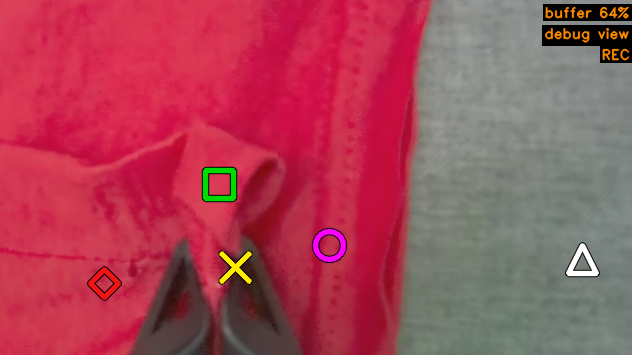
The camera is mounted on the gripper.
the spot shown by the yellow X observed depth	9.0cm.
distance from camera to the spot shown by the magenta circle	9.7cm.
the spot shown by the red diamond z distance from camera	9.6cm.
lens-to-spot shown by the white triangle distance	9.9cm.
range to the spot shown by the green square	9.1cm.
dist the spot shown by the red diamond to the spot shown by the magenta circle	4.3cm.
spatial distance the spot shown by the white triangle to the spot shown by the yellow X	5.8cm.
